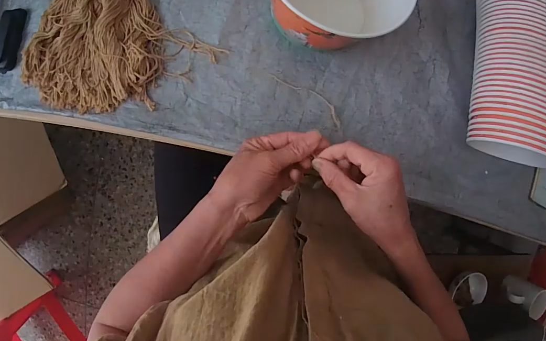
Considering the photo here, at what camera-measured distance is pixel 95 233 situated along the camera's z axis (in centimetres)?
105.3

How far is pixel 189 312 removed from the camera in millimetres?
222

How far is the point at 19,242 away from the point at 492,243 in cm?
190.5

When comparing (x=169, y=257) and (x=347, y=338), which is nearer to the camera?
(x=347, y=338)

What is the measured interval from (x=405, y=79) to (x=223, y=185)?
307mm

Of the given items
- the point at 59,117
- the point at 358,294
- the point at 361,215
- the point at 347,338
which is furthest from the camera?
the point at 59,117

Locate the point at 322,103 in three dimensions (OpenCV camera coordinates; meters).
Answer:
(0.067, -0.092, 0.428)

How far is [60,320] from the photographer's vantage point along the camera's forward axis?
954mm

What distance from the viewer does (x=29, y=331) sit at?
1014 mm

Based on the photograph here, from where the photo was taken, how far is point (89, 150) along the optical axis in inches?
40.52

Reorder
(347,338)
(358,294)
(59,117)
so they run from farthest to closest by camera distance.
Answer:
(59,117), (358,294), (347,338)

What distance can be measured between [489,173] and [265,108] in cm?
39.3

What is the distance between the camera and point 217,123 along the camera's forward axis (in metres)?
0.419

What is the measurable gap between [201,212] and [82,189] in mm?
951

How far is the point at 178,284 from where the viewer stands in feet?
1.094

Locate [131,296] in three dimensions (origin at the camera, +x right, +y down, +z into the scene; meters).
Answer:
(-0.155, 0.134, 0.307)

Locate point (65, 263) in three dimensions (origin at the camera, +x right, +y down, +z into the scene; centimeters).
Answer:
(-82.4, 34.2, 104.6)

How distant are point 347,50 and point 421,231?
99.6cm

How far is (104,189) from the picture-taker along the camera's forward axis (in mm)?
1046

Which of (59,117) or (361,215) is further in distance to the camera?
(59,117)

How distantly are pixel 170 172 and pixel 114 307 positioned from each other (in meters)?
0.301

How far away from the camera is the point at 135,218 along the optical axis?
3.474ft
